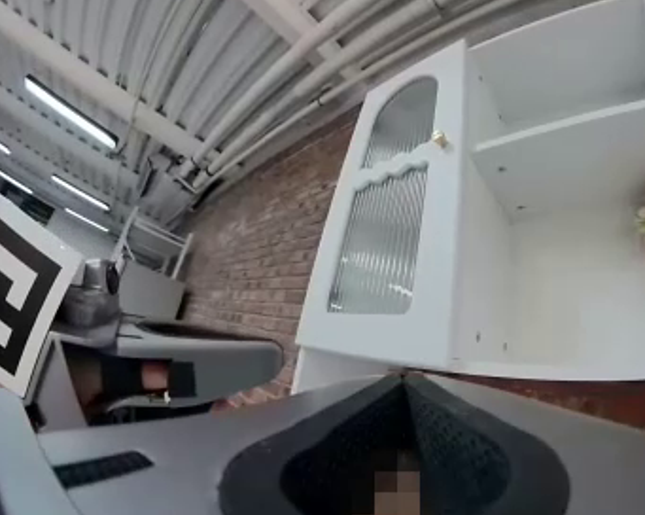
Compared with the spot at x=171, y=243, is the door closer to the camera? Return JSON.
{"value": true}
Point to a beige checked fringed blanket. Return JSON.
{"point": null}
